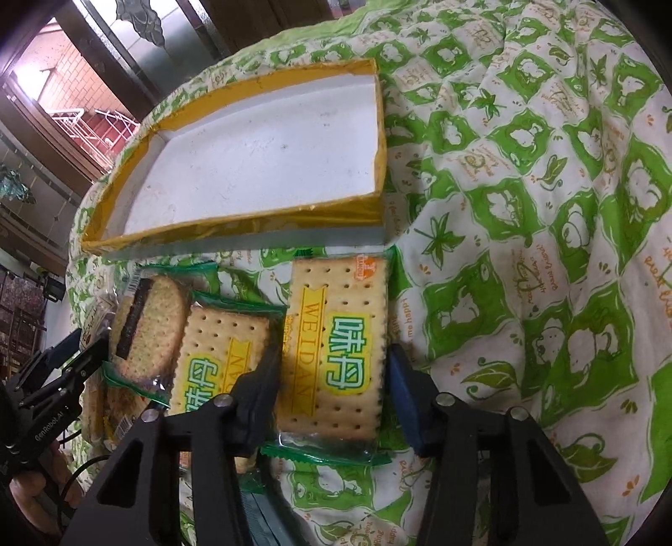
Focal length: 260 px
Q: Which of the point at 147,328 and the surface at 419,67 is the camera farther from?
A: the surface at 419,67
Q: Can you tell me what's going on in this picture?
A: A black gripper is positioned around a wrapped cracker packet, with more packaged biscuits and an open, shallow box nearby on a green and white patterned cloth.
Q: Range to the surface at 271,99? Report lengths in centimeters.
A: Close to 21.8 centimetres.
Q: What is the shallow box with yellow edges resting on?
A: A green and white patterned cloth
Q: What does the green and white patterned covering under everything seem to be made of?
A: Fabric
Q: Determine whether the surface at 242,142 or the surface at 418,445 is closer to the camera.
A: It's the surface at 418,445.
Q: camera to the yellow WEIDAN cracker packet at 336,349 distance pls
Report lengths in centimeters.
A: The yellow WEIDAN cracker packet at 336,349 sits about 11.0 centimetres away.
